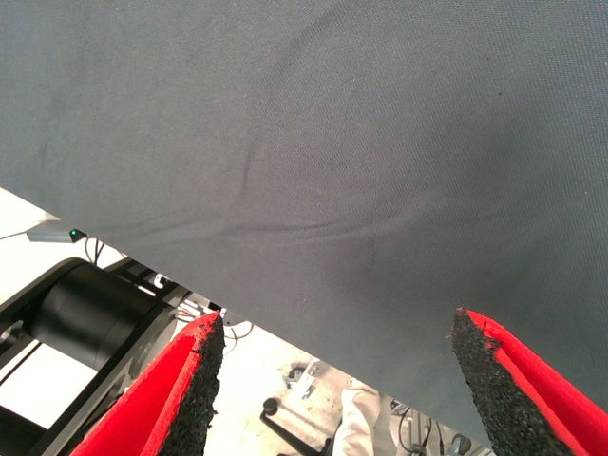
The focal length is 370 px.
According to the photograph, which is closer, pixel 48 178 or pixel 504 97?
pixel 504 97

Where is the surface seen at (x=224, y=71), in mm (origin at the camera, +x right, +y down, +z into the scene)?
(-39, -77, 172)

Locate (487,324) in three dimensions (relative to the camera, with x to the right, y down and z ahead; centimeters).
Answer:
(4.2, 2.1, 8.5)

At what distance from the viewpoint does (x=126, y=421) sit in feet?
0.209

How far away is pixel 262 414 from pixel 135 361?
4.557ft

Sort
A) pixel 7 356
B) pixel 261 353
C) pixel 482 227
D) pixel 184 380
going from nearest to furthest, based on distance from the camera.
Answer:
1. pixel 184 380
2. pixel 482 227
3. pixel 7 356
4. pixel 261 353

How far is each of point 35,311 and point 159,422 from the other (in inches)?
20.85

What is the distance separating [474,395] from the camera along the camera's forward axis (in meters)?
0.088

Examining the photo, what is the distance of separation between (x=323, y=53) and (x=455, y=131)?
67 millimetres

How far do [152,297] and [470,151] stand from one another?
1.624 ft

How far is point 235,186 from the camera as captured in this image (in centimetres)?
19.7

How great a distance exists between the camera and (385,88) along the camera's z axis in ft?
0.521

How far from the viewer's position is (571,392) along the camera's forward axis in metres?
0.066

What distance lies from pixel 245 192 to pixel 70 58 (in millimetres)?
113

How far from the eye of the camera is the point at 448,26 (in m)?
0.143

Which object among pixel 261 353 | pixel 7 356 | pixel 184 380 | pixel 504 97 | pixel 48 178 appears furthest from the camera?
pixel 261 353

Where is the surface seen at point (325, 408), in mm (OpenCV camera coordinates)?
(81, 772, 1626)

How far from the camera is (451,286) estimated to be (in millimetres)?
191

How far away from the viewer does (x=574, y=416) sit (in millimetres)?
63

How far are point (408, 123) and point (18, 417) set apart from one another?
50.8 centimetres

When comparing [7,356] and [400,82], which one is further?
[7,356]

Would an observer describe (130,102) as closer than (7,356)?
Yes

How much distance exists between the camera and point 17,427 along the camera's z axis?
0.395m
